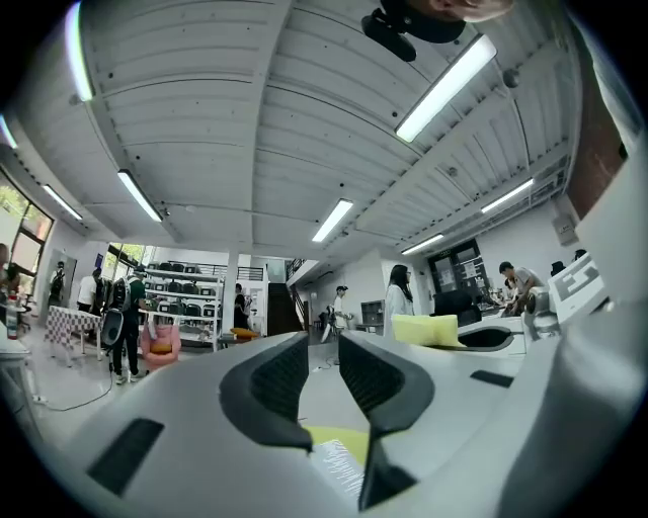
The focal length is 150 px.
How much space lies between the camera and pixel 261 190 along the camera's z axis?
207.7cm

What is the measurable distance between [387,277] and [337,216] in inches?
99.34

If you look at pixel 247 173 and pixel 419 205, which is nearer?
pixel 247 173

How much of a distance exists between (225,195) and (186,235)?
194.9 centimetres

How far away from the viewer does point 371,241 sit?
12.872ft

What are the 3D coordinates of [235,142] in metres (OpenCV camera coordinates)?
(-0.981, -1.290, 1.313)

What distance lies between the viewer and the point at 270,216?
93.02 inches

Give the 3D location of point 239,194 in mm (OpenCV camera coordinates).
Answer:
(-1302, -982, 2086)

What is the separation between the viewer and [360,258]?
183.37 inches

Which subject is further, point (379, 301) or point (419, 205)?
point (379, 301)

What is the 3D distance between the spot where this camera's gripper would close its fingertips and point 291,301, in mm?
6469

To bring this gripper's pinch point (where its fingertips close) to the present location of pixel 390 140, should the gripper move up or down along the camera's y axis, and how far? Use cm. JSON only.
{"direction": "up", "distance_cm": 141.7}

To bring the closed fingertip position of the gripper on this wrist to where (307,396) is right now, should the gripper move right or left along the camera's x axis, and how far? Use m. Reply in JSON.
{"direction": "left", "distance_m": 0.230}

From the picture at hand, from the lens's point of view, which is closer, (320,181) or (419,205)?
(320,181)

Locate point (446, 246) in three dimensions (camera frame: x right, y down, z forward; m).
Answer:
(3.916, -0.389, 4.167)

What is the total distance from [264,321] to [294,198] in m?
4.412

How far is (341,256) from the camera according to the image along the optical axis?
4684 mm

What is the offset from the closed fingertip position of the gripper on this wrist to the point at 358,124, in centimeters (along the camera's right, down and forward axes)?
(35.3, -144.4, 116.4)

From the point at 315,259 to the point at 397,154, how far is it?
3.219 m

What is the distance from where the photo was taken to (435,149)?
139.1 centimetres

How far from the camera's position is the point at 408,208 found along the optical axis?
269.0 centimetres

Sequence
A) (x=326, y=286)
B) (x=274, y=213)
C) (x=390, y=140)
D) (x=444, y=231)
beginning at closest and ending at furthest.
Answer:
(x=390, y=140), (x=274, y=213), (x=444, y=231), (x=326, y=286)

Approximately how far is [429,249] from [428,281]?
1.132 metres

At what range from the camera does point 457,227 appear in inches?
130.85

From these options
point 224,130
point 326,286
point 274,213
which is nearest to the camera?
point 224,130

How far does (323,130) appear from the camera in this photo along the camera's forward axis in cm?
132.8

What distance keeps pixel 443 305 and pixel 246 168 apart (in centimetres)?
233.4
